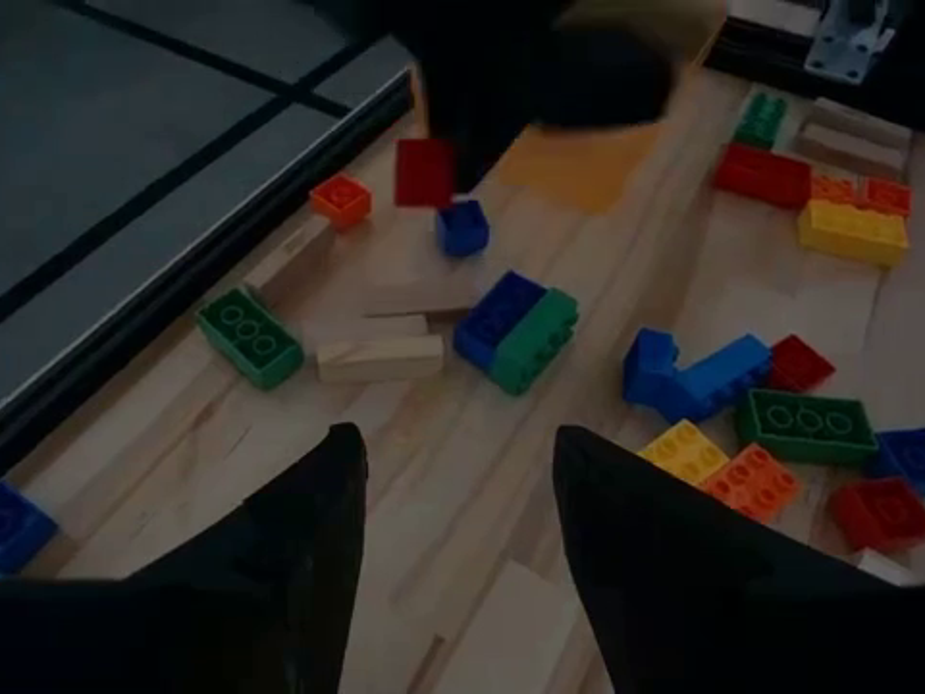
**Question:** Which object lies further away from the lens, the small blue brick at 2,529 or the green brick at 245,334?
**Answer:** I think the green brick.

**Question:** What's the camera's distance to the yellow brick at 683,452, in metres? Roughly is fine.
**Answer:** Estimated at 0.33 metres.

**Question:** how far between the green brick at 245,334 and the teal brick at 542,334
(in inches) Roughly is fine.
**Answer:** About 7 inches, straight-line.

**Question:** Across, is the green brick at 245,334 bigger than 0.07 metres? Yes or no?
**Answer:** no

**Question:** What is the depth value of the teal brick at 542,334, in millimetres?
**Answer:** That's 362 millimetres.

